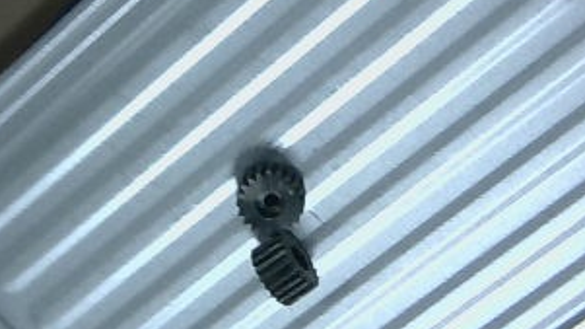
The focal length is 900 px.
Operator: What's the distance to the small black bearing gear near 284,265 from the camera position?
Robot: ~27.7cm
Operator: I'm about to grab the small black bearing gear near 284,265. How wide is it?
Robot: ~1.7cm
